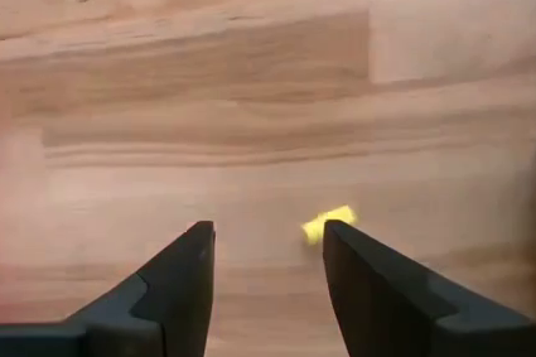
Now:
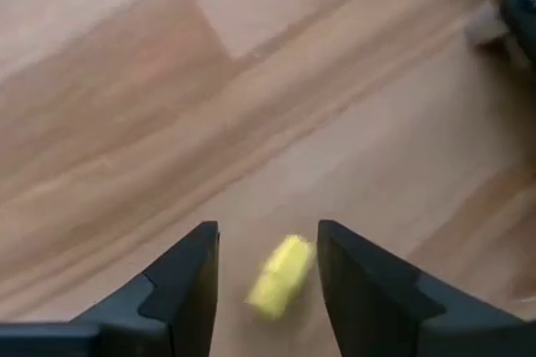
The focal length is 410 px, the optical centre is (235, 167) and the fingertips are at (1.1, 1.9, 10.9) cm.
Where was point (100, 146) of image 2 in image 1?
[264, 96]
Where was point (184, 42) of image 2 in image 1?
[348, 56]
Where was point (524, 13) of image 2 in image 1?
out of view
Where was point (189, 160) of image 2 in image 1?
[308, 131]
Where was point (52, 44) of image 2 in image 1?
[266, 20]
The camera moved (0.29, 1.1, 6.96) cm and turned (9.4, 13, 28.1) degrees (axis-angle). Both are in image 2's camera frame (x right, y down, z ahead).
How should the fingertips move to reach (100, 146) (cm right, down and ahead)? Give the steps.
Same point in image 1: (264, 96)
Lens distortion: small
Corrected for the turn = (264, 96) rotated by (-9.4, -13, -28.1) degrees = (153, 178)
Disparity in x = 153 - 100 = 53 px
Pixels from centre = 153 - 235 = -82 px
Depth = (focal length · move right - pixels from centre · move ahead) / disparity = (410 · 0.29 - (-82) · 6.96) / 53 = (118.9 - (-570.72)) / 53 = 689.62 / 53 = 13.0 cm
Right of the camera = (x - centre x) · depth / focal length = (100 - 235) · 13.0 / 410 = -4.3 cm
Down from the camera = (y - centre y) · depth / focal length = (146 - 167) · 13.0 / 410 = -0.7 cm
From the fingertips = (right, down, depth) - fingertips = (-4.3, -0.7, 13.0) - (1.1, 1.9, 10.9) = (-5.4, -2.6, 2.1) cm
If I closed now, would that point be between the fingertips? no
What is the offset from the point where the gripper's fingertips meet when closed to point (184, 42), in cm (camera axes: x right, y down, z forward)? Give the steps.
Same point in image 1: (348, 56)
Lens distortion: small
Corrected for the turn = (348, 56) rotated by (-9.4, -13, -28.1) degrees = (208, 109)
Disparity in y = 109 - 42 = 67 px
Pixels from centre = 109 - 167 = -58 px
Depth = (focal length · move down - pixels from centre · move ahead) / disparity = (410 · 1.1 - (-58) · 6.96) / 67 = (451 - (-403.68)) / 67 = 854.68 / 67 = 12.8 cm
Right of the camera = (x - centre x) · depth / focal length = (184 - 235) · 12.8 / 410 = -1.6 cm
Down from the camera = (y - centre y) · depth / focal length = (42 - 167) · 12.8 / 410 = -3.9 cm
From the fingertips = (right, down, depth) - fingertips = (-1.6, -3.9, 12.8) - (1.1, 1.9, 10.9) = (-2.7, -5.8, 1.9) cm
If I closed now, would that point be between the fingertips? no
